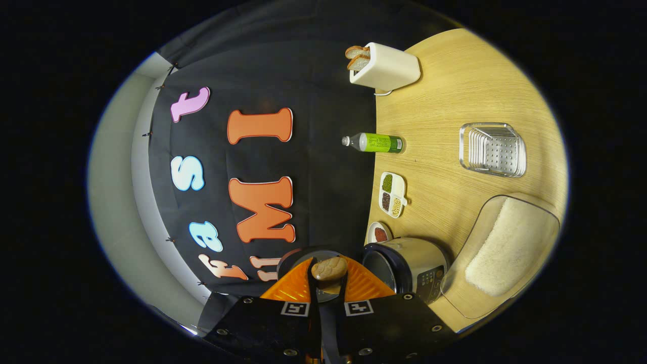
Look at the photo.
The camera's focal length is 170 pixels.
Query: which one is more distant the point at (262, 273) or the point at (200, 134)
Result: point at (262, 273)
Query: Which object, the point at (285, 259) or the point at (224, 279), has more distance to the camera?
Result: point at (224, 279)
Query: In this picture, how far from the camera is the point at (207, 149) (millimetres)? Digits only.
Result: 618
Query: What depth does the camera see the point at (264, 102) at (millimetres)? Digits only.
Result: 602
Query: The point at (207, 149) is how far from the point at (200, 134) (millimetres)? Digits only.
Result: 103
